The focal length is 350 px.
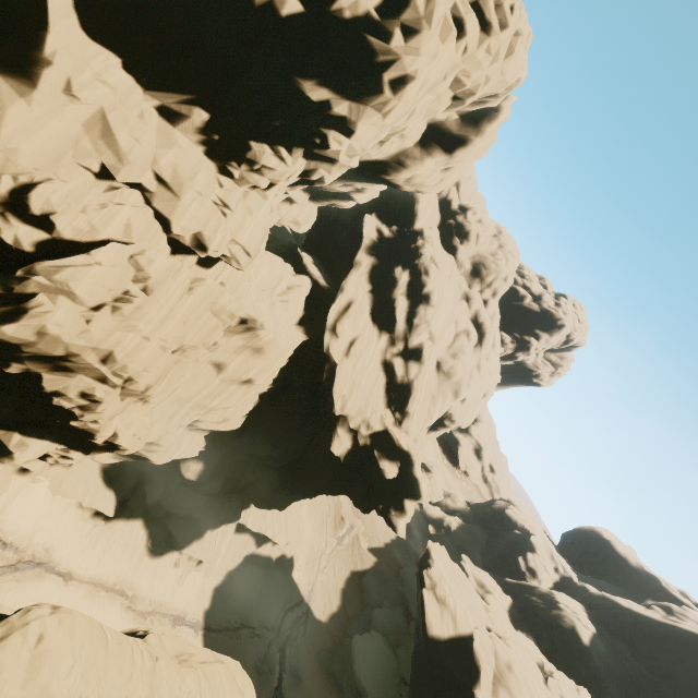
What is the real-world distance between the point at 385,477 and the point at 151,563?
2024cm

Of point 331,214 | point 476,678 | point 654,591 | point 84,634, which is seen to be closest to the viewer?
point 84,634

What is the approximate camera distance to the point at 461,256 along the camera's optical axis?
42.5 meters

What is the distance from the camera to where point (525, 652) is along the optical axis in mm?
37094

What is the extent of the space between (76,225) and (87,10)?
7696 mm

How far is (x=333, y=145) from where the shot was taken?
1647 cm

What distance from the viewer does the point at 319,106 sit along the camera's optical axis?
15.7 meters

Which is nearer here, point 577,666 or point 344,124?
point 344,124

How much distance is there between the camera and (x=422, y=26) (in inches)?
561

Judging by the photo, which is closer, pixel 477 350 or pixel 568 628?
pixel 477 350

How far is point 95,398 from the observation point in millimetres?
17016

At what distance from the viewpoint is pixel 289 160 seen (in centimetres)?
1683

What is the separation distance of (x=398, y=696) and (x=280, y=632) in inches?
586

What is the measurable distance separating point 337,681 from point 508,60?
5546 centimetres

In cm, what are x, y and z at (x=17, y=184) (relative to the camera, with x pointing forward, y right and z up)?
(1188, -1127, 559)

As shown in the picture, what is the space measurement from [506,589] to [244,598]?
4272 cm

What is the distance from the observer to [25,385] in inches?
627

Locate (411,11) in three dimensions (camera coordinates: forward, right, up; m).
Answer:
(14.16, 2.54, 13.69)

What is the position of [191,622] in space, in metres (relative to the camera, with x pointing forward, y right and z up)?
(30.16, -13.62, -23.61)

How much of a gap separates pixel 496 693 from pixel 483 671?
161cm

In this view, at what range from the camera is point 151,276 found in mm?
14453

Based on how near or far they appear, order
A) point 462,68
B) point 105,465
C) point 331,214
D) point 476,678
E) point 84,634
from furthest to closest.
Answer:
1. point 331,214
2. point 476,678
3. point 105,465
4. point 462,68
5. point 84,634

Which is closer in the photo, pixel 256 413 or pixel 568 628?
pixel 256 413
